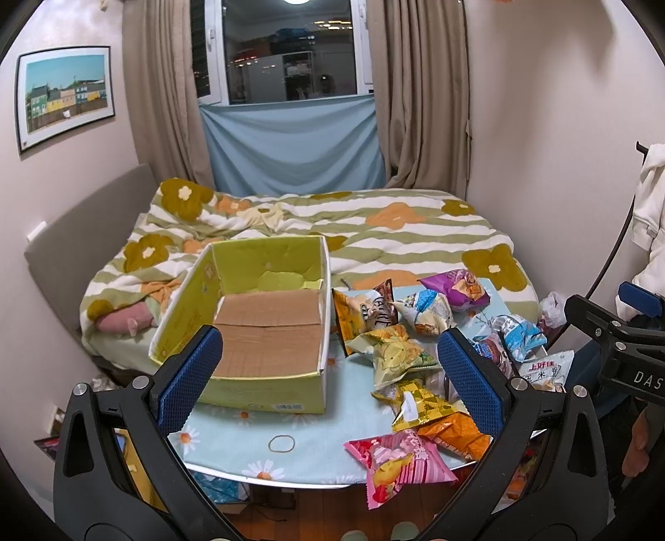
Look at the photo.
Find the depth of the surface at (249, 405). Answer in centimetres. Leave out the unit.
30.3
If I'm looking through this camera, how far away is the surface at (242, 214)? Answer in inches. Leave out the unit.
46.5
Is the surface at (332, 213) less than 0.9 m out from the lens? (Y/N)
N.
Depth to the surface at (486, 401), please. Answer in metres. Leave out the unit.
0.064
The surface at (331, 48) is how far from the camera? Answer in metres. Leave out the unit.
1.232
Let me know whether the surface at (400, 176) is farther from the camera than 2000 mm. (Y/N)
N.
